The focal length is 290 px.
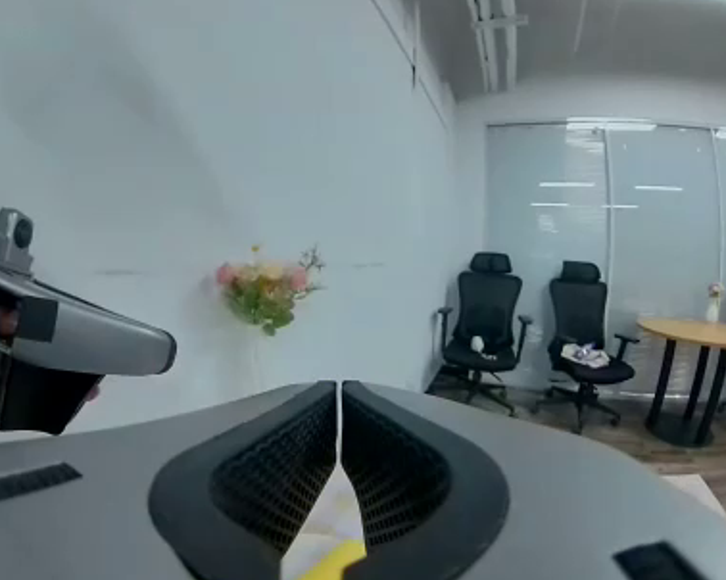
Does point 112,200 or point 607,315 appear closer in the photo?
point 112,200

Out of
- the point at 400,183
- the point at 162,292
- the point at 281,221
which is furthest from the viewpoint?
the point at 400,183

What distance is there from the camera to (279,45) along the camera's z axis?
516 mm

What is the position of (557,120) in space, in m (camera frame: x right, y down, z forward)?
(1.775, -1.435, 2.045)

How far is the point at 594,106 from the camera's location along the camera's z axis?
1.888m

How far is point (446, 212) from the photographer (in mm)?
2238

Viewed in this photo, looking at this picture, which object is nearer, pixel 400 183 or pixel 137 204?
pixel 137 204

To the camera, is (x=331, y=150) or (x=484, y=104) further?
(x=484, y=104)

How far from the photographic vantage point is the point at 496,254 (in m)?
2.307

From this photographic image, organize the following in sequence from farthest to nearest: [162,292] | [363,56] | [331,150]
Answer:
[363,56], [331,150], [162,292]

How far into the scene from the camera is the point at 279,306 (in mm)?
502

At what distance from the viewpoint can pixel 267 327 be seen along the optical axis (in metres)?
0.520

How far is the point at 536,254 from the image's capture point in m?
2.259

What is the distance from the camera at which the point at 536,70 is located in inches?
80.56

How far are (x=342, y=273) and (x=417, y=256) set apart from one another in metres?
0.820

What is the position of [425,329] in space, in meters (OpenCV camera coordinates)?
(0.423, 0.273, 1.987)

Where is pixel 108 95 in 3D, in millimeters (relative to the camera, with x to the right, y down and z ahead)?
(-360, -258, 264)

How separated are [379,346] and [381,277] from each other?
0.990 feet

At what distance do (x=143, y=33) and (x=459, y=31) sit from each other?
283.7cm

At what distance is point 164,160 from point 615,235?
2888mm

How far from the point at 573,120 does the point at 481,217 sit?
4.112ft

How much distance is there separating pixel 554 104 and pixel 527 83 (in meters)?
0.330

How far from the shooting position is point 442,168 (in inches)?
79.23
